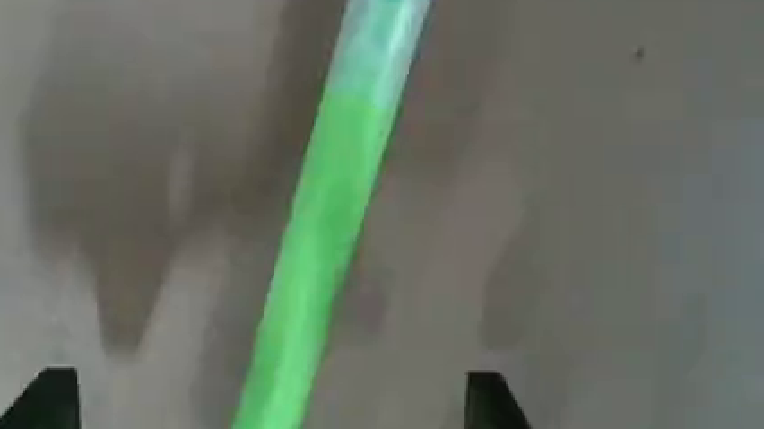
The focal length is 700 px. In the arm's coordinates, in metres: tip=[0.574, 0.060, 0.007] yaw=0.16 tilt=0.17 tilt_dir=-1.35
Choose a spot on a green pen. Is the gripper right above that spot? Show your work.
Green pen: at (329, 239)
Spot straight below the gripper: (276, 384)
Error right in the image ~ 0.011 m
Error up in the image ~ 0.037 m
Image right, in the arm's axes = (cos(yaw), sin(yaw)) = (cos(0.16), sin(0.16)) = (0.987, 0.159)
Image up, in the arm's axes = (-sin(yaw), cos(yaw)) = (-0.159, 0.987)
Move = error right * image right + error up * image up = 0.011 * (0.987, 0.159) + 0.037 * (-0.159, 0.987) = (0.005, 0.038) m
New position = tip + move = (0.574, 0.060) + (0.005, 0.038) = (0.579, 0.098) m
Distance to move = sqrt(0.005**2 + 0.038**2) = 0.038 m
Lined up (within 0.02 m)? 0.038 >= 0.02, so no
